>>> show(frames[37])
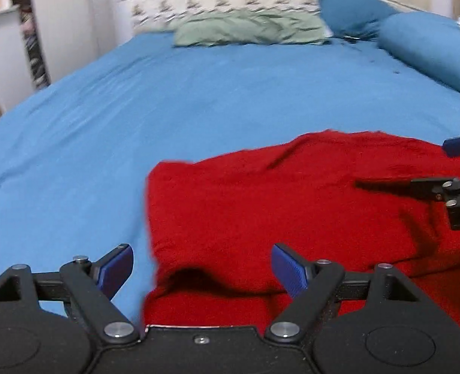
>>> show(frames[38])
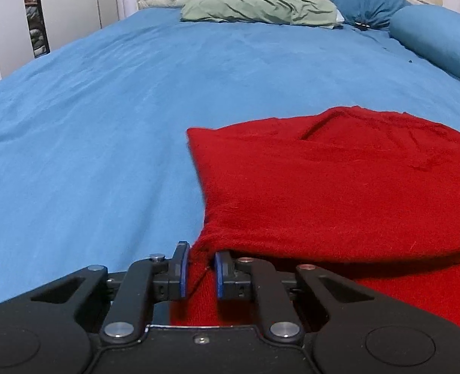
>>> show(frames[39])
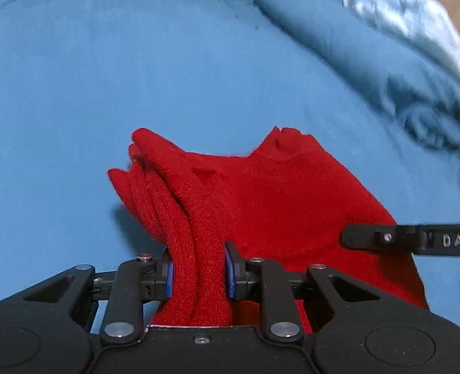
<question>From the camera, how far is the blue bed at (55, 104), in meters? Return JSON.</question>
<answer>{"estimate_m": 0.290}</answer>
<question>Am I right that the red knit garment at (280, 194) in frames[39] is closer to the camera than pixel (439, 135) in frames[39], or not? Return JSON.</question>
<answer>{"estimate": true}</answer>
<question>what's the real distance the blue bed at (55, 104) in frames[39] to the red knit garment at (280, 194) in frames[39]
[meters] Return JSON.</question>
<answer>{"estimate_m": 0.285}</answer>
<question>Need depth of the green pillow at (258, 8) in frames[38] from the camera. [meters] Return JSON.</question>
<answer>{"estimate_m": 0.939}</answer>
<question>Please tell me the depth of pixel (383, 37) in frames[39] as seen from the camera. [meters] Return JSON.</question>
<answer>{"estimate_m": 0.573}</answer>
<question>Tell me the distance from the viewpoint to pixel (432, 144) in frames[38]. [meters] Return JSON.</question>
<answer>{"estimate_m": 0.260}</answer>
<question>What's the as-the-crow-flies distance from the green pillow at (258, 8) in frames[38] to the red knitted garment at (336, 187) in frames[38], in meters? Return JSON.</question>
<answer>{"estimate_m": 1.022}</answer>
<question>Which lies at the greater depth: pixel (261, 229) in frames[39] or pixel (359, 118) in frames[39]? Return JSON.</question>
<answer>{"estimate": "pixel (359, 118) in frames[39]"}</answer>
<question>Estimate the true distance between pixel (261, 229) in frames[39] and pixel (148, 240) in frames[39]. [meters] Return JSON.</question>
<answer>{"estimate_m": 0.089}</answer>
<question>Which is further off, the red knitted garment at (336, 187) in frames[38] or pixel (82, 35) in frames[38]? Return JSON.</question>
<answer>{"estimate": "pixel (82, 35) in frames[38]"}</answer>
